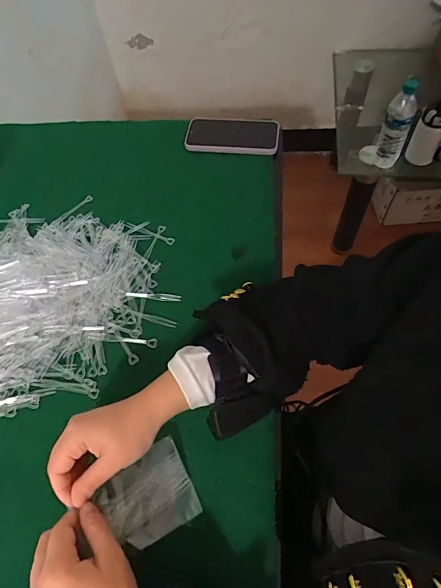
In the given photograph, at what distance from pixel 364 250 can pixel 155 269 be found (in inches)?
48.79

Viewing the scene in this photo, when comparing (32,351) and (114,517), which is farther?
(32,351)

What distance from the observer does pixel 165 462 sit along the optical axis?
0.400 metres

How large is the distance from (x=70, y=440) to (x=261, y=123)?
0.566m

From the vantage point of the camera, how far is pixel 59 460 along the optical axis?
1.130ft

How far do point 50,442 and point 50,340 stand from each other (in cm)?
12.0

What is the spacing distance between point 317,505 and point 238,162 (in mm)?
516

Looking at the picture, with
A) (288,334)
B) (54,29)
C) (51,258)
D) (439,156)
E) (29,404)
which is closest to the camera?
(29,404)

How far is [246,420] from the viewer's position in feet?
1.346

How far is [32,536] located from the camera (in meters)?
0.381

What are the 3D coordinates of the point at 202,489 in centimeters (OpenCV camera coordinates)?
(-1.9, 20.2, 39.5)

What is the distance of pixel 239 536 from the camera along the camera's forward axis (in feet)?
1.226

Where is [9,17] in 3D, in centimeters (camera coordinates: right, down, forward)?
(-48.2, -63.3, 86.7)

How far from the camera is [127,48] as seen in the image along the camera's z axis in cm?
137.2

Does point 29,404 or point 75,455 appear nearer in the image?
point 75,455

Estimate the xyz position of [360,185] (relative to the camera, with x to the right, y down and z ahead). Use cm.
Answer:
(41.6, -32.2, 112.7)

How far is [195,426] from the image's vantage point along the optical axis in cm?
42.0

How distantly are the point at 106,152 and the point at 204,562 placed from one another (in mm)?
580

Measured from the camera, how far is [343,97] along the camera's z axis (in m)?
1.288

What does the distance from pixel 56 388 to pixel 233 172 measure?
0.422m

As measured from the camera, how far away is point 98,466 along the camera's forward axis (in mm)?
352

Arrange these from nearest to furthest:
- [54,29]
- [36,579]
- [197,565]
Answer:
[36,579] → [197,565] → [54,29]

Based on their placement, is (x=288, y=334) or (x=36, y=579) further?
(x=288, y=334)
